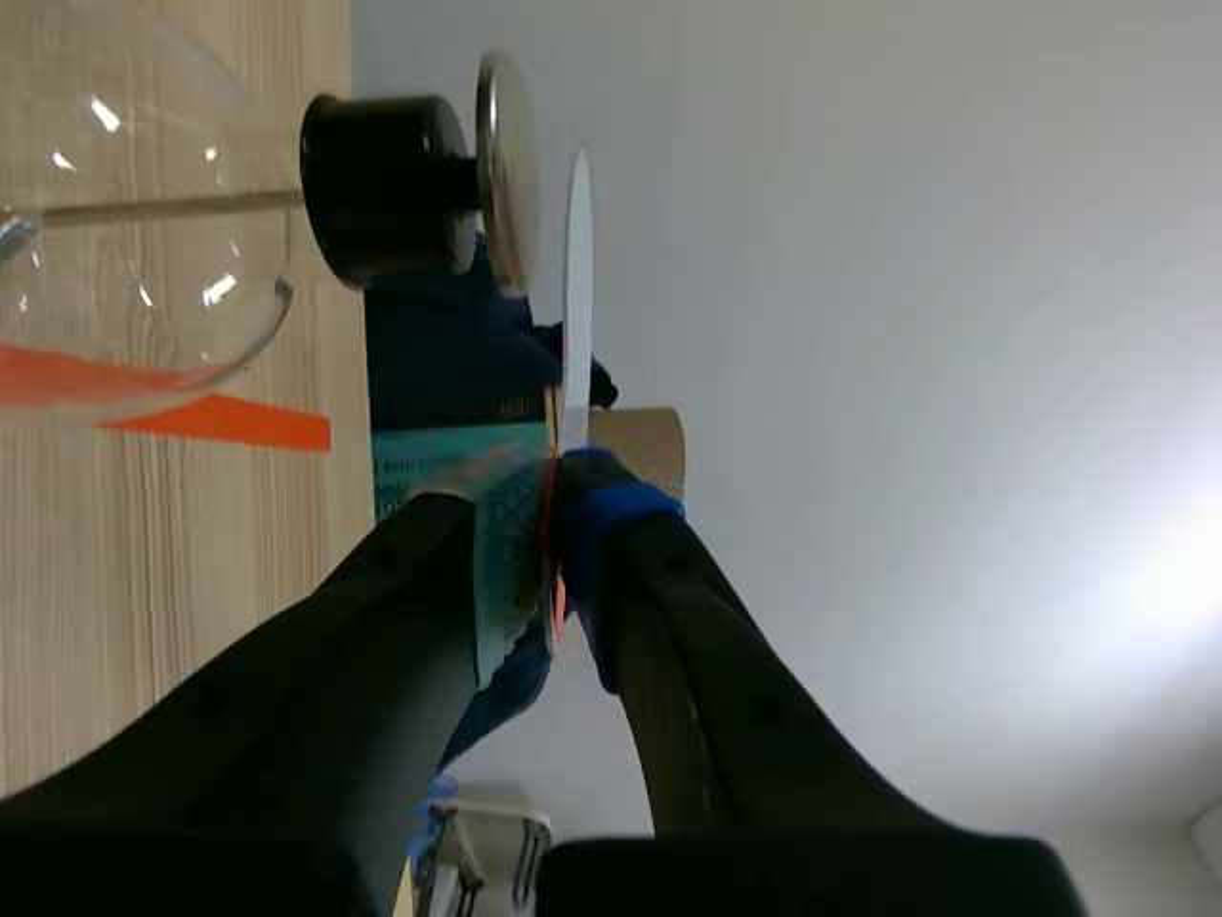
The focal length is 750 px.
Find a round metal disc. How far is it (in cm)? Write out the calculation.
Location: (503, 106)
Endpoints: (495, 51), (519, 295)
Size in the image = √((519 − 495)² + (295 − 51)²) = 245 px
True size ≈ 4.7 cm
Depth = focal length × true size / size in the image = 750 × 4.7 / 245 = 14.4 cm
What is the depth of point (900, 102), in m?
0.875
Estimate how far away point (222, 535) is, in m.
0.307
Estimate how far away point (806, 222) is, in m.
0.965
